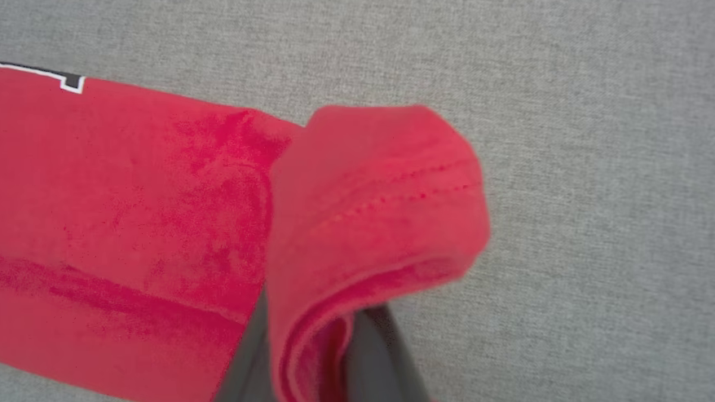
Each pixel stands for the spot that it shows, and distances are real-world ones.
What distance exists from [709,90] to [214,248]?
0.680 feet

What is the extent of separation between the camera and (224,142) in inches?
6.29

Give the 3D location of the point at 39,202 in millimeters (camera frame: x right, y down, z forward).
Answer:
(-139, 1, 158)

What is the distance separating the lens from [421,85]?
0.173 metres

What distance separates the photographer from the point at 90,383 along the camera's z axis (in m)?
0.167

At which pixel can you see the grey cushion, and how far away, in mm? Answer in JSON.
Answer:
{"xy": [601, 62], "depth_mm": 173}

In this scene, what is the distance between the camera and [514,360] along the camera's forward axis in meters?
0.162

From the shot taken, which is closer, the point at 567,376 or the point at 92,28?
the point at 567,376

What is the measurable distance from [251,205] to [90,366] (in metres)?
0.106

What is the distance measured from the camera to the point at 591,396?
0.160 metres

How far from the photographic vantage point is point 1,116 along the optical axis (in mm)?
161

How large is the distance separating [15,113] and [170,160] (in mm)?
82

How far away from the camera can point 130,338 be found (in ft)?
0.534

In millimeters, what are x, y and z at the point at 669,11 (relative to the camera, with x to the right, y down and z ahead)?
(129, -79, 176)

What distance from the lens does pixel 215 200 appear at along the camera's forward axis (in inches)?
6.15

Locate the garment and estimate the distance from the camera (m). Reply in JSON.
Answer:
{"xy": [112, 167], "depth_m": 0.160}

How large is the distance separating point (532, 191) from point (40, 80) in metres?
0.220
